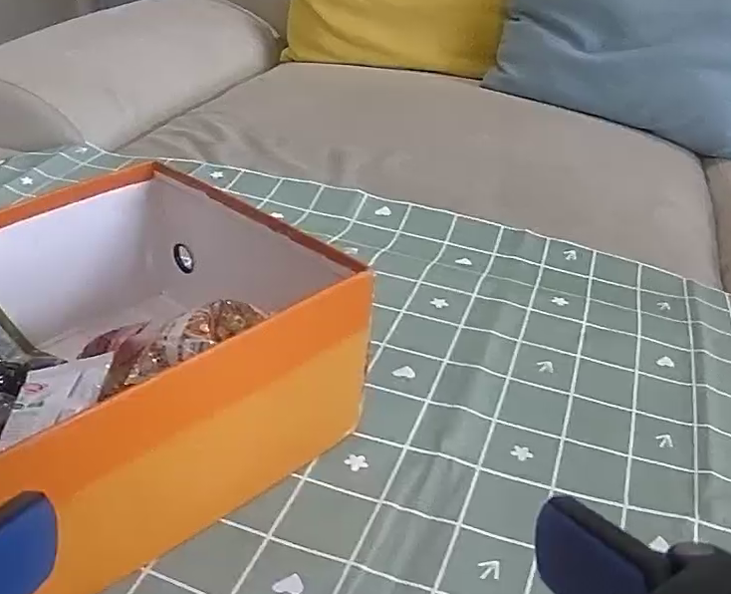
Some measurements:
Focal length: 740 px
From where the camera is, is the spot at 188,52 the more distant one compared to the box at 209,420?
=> yes
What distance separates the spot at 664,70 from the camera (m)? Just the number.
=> 0.981
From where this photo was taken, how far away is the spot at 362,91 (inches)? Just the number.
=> 41.6
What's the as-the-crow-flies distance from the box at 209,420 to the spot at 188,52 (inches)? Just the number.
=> 35.3
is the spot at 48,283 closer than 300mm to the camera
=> no
